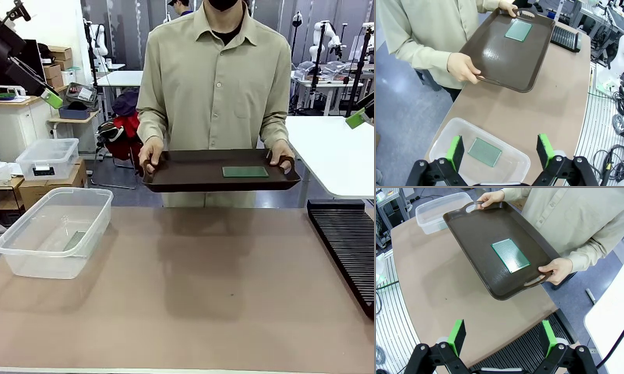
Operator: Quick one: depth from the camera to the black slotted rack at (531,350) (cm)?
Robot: 50.9 centimeters
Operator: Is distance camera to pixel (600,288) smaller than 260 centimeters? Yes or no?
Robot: yes
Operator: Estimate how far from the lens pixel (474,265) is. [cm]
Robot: 40.1 centimeters
